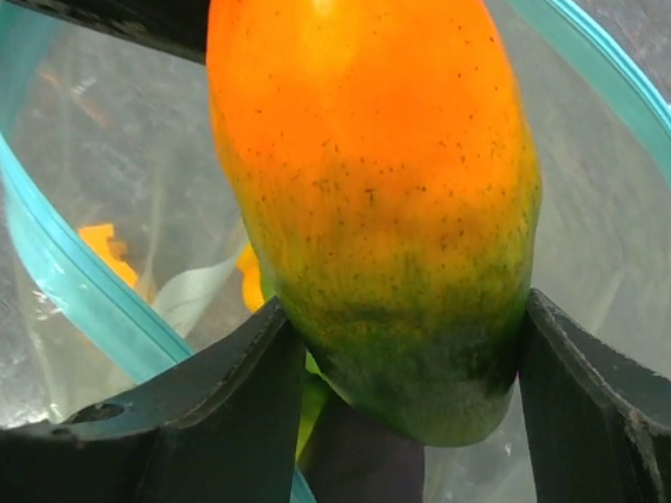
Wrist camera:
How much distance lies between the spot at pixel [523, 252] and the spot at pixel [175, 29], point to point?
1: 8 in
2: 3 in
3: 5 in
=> 2
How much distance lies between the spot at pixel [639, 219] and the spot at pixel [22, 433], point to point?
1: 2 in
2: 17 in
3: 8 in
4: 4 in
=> 2
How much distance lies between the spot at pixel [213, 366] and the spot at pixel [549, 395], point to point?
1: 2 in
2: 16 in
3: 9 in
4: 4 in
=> 1
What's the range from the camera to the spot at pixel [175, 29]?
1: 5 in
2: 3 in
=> 1
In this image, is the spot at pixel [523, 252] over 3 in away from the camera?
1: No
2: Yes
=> 2
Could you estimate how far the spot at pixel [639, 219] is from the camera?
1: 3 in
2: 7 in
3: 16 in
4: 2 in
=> 3
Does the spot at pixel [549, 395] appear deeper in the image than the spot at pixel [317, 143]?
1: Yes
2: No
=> 1
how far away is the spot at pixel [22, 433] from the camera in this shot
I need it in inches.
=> 2 in
